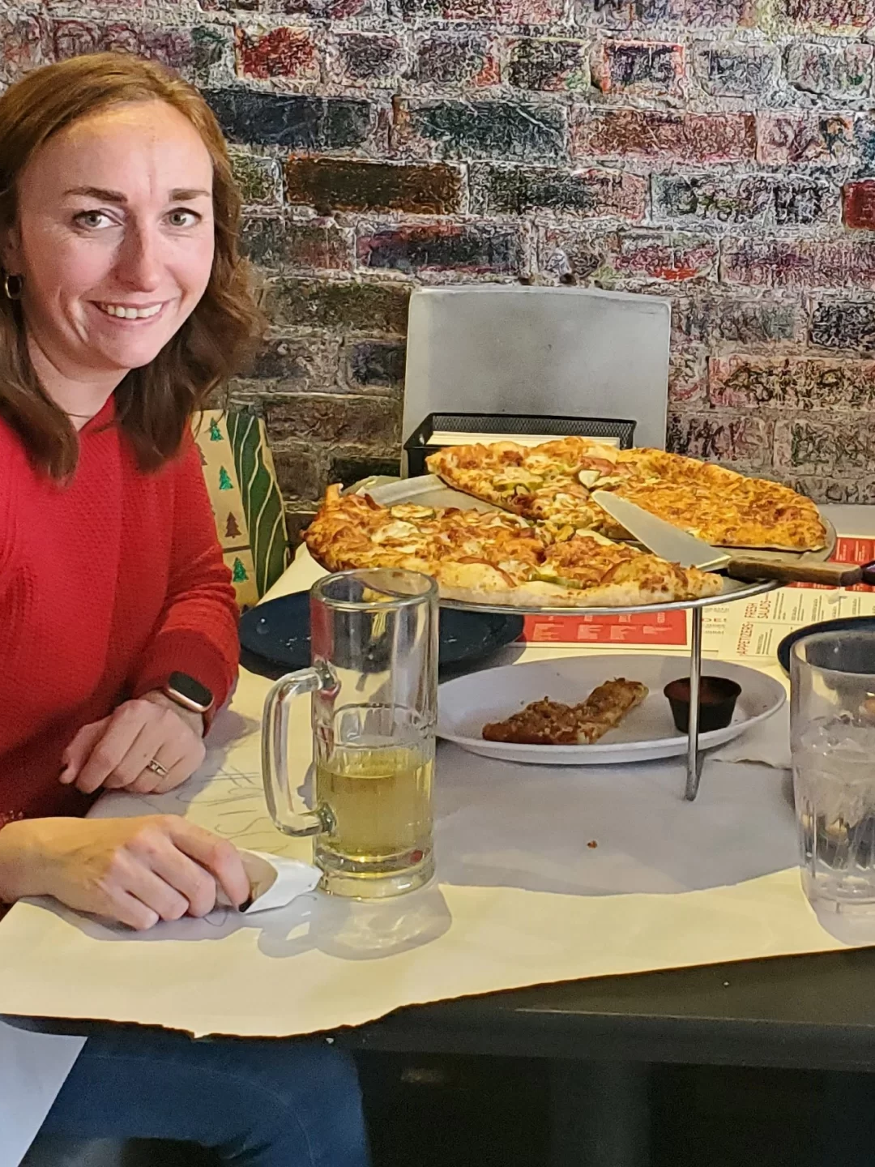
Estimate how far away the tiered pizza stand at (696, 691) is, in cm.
131.3
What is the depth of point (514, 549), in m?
1.388
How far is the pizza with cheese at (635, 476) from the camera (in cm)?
165.3
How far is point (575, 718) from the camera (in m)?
1.474
